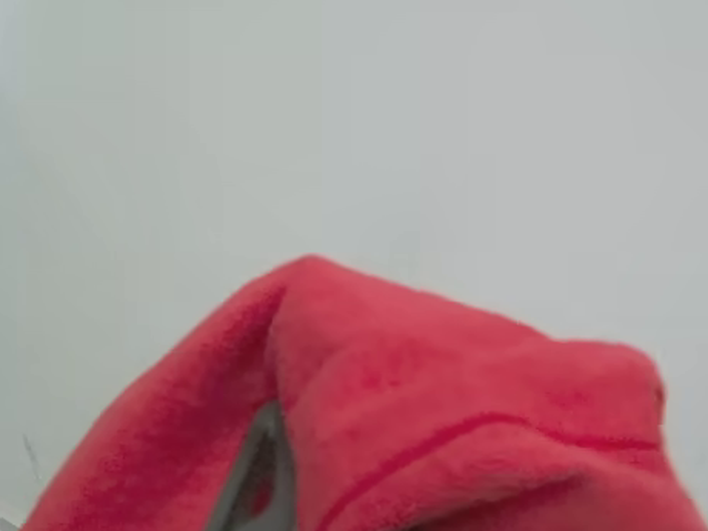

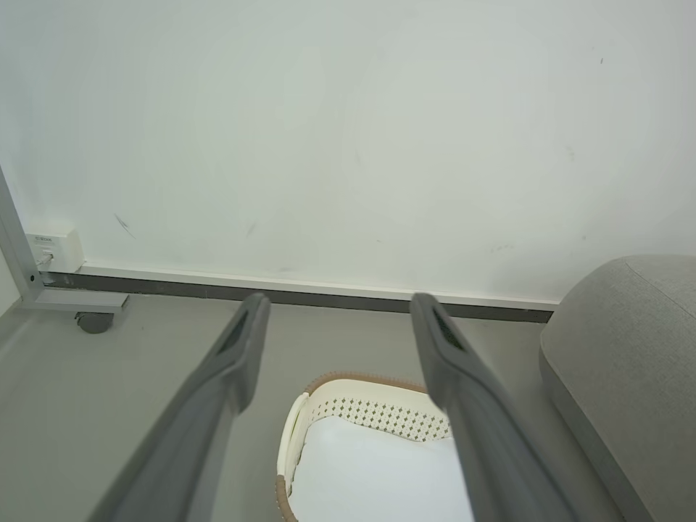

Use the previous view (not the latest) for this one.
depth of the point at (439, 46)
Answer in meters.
0.693
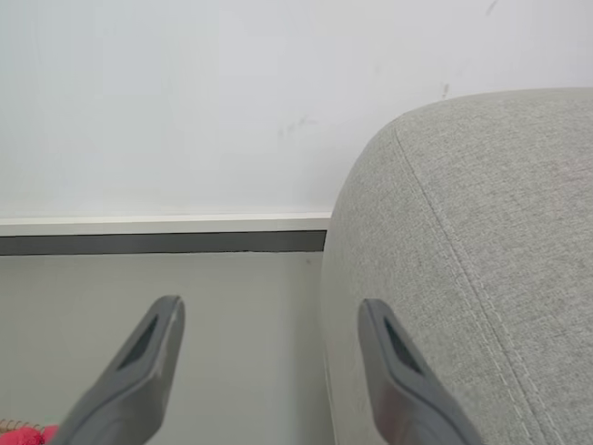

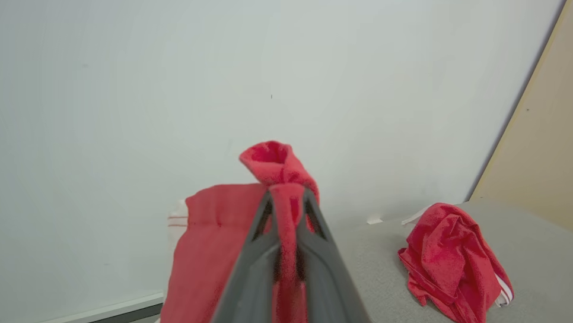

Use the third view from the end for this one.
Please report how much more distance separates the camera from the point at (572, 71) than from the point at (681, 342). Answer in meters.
0.189
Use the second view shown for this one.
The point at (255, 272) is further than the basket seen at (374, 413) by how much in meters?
0.270
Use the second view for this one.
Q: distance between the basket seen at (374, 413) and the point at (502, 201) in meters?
0.518
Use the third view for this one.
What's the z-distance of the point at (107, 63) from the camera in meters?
0.544
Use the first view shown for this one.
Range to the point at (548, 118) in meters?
0.652
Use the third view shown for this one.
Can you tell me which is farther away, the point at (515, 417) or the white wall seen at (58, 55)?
white wall seen at (58, 55)
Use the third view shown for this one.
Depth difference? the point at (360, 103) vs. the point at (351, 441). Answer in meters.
0.327
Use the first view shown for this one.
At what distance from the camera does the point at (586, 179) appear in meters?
0.639
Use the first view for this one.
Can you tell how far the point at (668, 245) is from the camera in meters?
0.611
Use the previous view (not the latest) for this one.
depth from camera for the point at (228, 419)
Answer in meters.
0.475
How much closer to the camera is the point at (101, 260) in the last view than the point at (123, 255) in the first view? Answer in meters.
0.285
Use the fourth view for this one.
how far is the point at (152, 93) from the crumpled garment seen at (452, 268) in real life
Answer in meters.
0.639
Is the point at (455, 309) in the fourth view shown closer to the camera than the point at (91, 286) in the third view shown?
Yep
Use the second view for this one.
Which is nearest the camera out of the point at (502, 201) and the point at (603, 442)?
point at (603, 442)
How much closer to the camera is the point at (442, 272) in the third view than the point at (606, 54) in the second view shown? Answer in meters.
0.419
